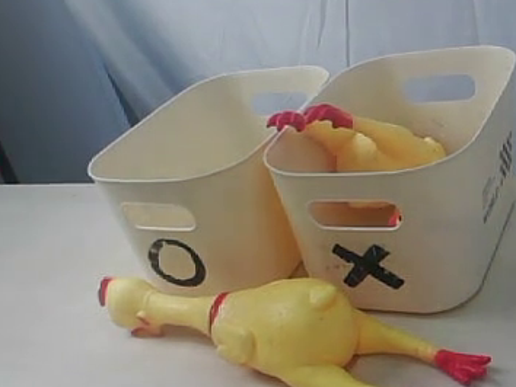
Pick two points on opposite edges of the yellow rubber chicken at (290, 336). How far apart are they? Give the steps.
Physical span ≈ 8.2 cm
Edge pixels: (276, 377), (311, 278)
Span in the image = √((311 − 276)² + (377 − 278)²) = 105 px
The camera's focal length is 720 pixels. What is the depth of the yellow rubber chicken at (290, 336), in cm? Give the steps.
Distance = focal length × physical span / span in the image = 720 × 8.2 / 105 = 56.2 cm
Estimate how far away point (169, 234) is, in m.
0.642
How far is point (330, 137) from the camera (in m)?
0.639
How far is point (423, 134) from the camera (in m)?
0.750
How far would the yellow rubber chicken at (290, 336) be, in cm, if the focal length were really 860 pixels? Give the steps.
Distance = focal length × physical span / span in the image = 860 × 8.2 / 105 = 67.2 cm
